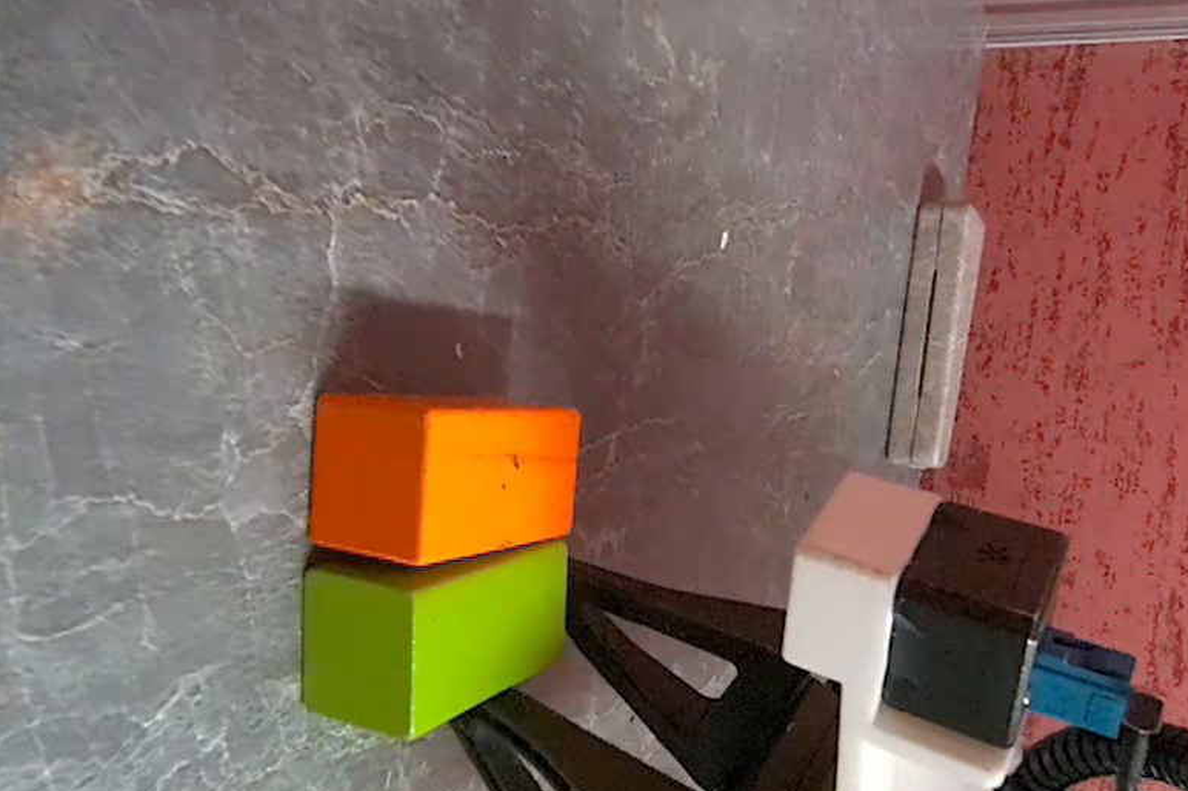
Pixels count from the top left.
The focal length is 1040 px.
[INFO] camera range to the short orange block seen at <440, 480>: 20.6 cm
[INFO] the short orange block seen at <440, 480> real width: 3.1 cm
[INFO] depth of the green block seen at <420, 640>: 20.8 cm
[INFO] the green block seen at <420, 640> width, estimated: 3.2 cm
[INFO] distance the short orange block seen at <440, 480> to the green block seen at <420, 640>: 3.0 cm
